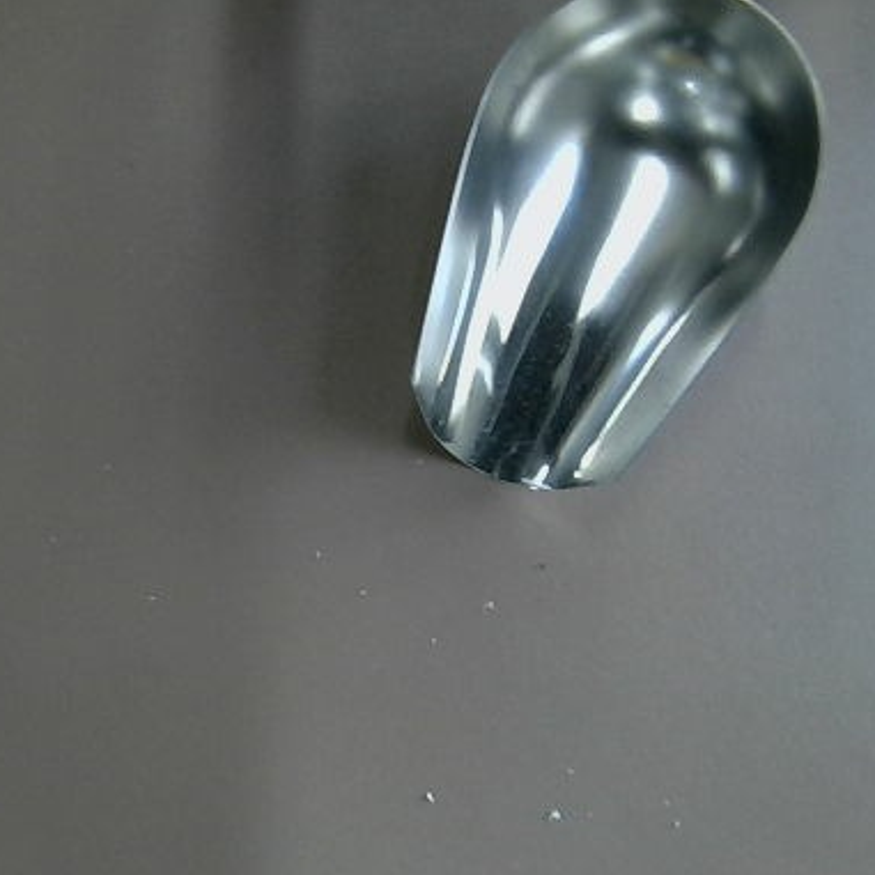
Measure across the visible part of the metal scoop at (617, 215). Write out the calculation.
Actual span: about 9.4 cm
Edges: (459, 176), (780, 256)
Span in the image = sqrt((780 - 459)^2 + (256 - 176)^2) = 331 px
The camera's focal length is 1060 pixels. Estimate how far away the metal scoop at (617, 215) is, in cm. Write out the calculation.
Depth = focal length * actual span / span in the image = 1060 * 9.4 / 331 = 30.1 cm
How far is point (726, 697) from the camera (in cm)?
33.5
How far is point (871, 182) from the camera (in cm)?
33.9
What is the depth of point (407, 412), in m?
0.338
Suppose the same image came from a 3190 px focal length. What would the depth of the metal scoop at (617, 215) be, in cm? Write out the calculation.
Depth = focal length * actual span / span in the image = 3190 * 9.4 / 331 = 90.6 cm
